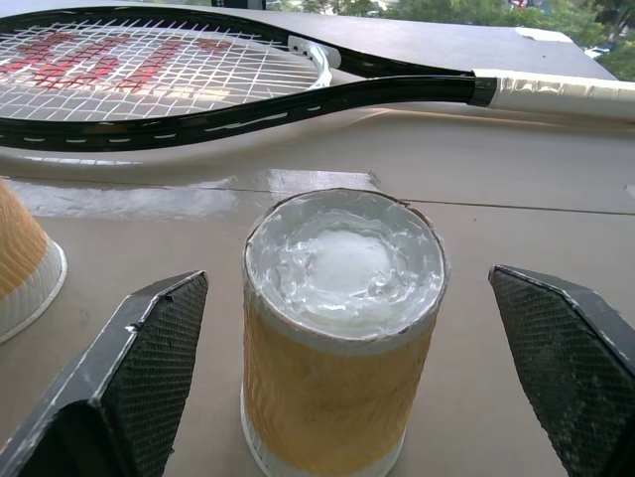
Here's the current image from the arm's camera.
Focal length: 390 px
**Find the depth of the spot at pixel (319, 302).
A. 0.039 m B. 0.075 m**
B

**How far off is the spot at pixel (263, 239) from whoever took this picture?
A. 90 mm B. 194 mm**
A

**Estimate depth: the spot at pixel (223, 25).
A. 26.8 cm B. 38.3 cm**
B

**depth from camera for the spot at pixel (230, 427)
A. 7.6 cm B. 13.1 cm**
B

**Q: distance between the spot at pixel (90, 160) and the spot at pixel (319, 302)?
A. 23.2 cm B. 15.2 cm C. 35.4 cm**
A

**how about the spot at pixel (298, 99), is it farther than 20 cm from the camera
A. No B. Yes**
B

